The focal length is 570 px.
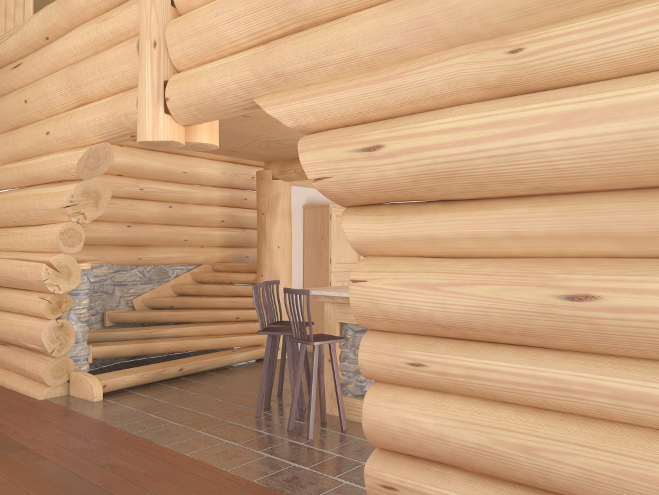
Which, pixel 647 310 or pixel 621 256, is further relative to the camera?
pixel 621 256

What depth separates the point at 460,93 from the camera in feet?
10.2

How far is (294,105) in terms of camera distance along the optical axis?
3859 millimetres

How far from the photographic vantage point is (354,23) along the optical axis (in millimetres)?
3496

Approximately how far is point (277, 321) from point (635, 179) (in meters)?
4.54

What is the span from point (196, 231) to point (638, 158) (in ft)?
25.3

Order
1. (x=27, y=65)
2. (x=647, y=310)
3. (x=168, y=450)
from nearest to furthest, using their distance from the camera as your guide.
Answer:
(x=647, y=310)
(x=168, y=450)
(x=27, y=65)

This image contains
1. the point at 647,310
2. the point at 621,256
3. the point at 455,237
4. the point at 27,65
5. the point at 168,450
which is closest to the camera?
the point at 647,310

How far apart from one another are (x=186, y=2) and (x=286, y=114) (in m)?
1.72

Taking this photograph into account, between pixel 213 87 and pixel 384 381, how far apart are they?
8.41ft

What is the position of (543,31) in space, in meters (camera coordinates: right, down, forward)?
(1.05, -1.06, 2.80)

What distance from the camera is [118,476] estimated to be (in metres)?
4.19

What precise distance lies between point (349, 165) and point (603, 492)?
2121mm

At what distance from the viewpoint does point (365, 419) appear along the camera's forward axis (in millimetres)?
3379

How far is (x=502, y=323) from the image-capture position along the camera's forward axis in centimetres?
285

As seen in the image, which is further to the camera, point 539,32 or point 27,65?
point 27,65

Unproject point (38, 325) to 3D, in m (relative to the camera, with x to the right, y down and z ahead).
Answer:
(-3.26, 0.87, 6.39)

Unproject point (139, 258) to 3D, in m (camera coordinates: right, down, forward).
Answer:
(-2.85, 0.17, 8.58)

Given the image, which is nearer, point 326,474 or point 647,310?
point 647,310

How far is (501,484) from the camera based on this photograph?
2953 mm

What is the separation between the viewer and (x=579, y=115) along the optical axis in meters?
2.58

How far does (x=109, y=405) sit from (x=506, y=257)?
480 cm

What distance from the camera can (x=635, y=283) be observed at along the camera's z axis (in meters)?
2.47
